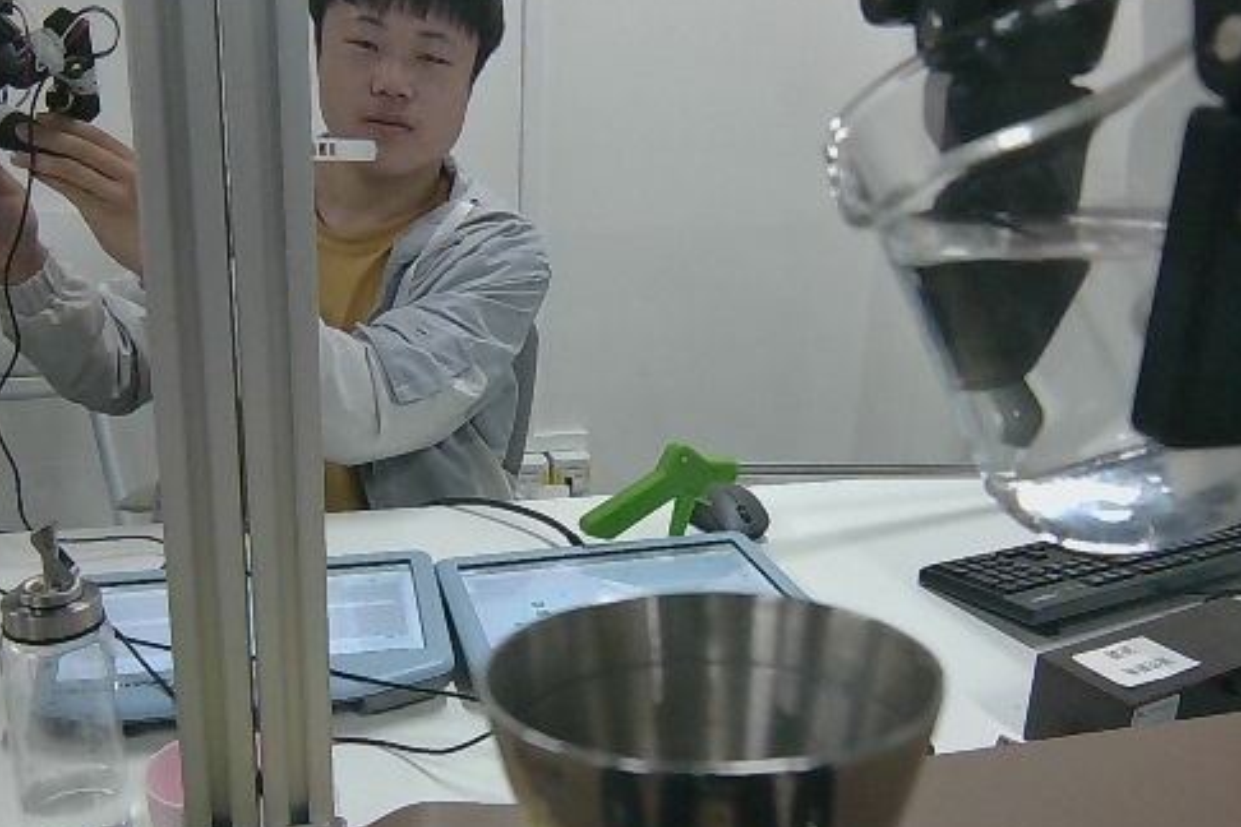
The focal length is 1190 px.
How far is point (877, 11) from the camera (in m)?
0.21
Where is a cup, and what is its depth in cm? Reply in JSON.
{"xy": [1007, 162], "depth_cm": 16.5}
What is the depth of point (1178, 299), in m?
0.14
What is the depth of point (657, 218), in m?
2.54
